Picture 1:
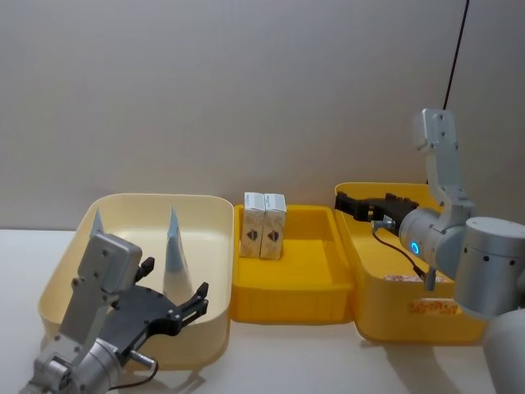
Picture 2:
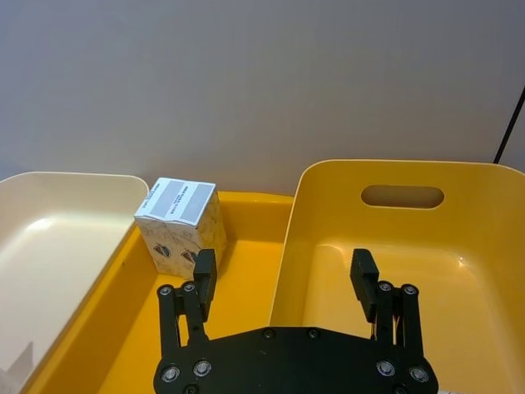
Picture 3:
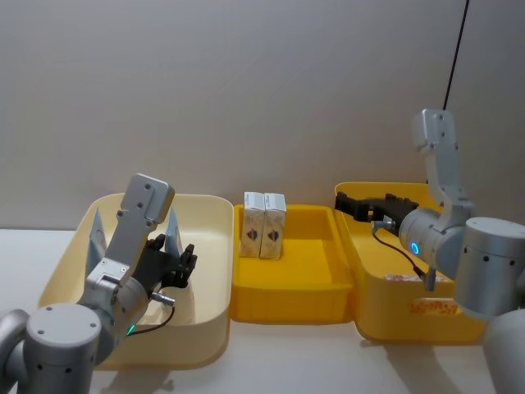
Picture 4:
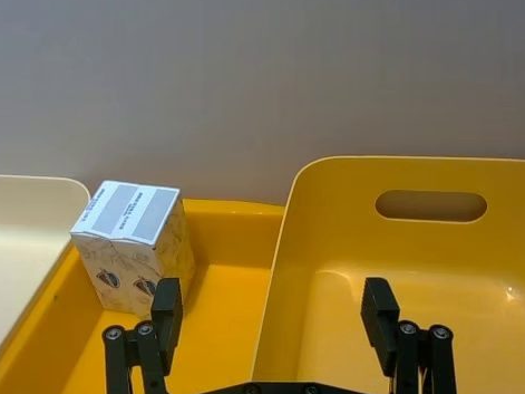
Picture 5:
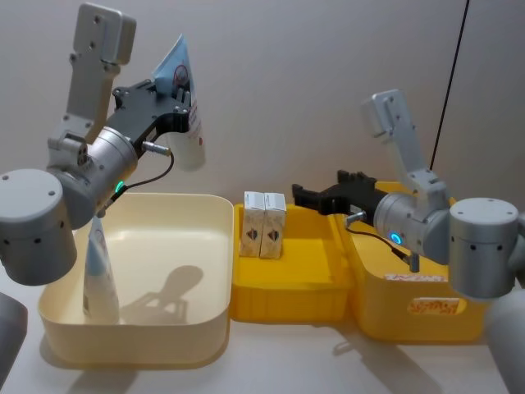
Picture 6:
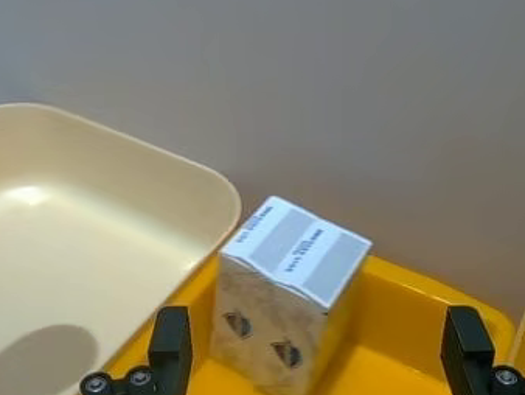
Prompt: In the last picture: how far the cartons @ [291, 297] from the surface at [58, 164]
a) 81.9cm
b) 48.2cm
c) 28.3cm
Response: c)

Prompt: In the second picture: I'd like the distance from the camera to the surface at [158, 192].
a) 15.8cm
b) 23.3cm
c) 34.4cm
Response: c)

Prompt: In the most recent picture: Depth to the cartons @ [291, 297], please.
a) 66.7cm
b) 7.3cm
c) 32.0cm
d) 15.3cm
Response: c)

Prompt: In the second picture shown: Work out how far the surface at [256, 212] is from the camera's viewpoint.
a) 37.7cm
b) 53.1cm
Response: a)

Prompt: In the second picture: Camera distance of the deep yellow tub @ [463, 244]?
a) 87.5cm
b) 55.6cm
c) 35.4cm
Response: c)

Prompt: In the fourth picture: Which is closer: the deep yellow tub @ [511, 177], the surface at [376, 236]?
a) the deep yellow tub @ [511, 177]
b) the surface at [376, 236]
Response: a)

